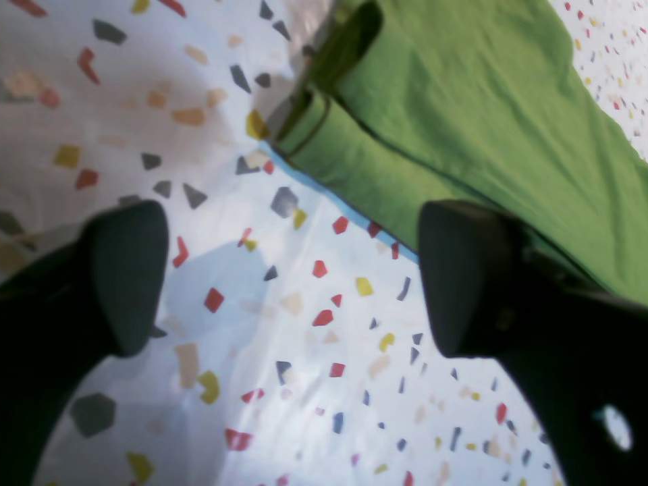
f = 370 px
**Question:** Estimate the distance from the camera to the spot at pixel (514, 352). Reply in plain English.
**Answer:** Looks like 78 millimetres.

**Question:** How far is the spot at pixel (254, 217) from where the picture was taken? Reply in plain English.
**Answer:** I'd say 159 millimetres.

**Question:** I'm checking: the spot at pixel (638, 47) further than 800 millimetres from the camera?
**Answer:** No

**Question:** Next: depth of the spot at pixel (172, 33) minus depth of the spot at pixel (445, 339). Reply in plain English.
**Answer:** Approximately 56 millimetres.

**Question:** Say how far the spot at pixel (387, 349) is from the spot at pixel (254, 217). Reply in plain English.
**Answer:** That's roughly 102 millimetres.

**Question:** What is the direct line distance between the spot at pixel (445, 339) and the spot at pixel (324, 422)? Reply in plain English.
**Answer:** The distance is about 111 millimetres.

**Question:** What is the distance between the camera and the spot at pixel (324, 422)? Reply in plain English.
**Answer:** Estimated at 175 millimetres.

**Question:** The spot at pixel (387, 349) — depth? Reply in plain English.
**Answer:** That's 200 millimetres.

